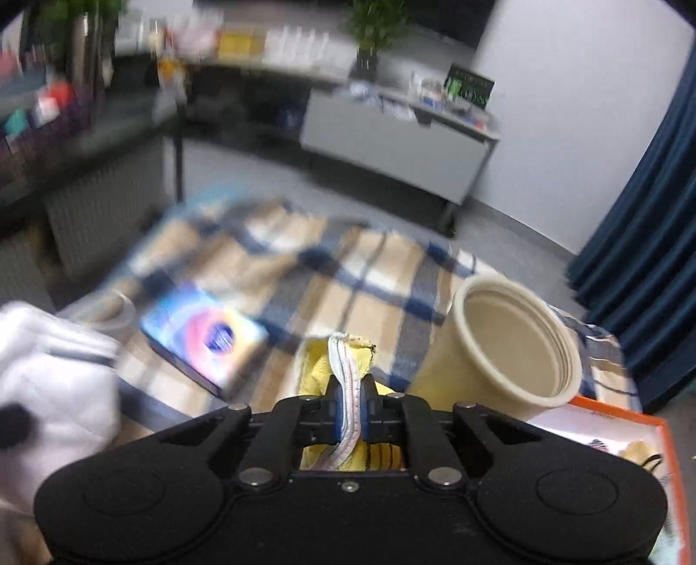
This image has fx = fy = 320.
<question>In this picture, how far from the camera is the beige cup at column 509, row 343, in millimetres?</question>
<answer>Approx. 179 millimetres.</answer>
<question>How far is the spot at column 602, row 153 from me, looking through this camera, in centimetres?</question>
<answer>Approx. 102.9 centimetres.</answer>
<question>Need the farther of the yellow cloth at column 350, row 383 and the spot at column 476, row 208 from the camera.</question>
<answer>The spot at column 476, row 208.</answer>
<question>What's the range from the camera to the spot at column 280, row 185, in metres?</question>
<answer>Approx. 1.176 metres.</answer>
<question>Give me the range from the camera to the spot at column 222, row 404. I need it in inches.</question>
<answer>Approx. 7.2 inches.</answer>
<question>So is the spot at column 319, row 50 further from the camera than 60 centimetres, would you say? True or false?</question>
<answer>True.</answer>
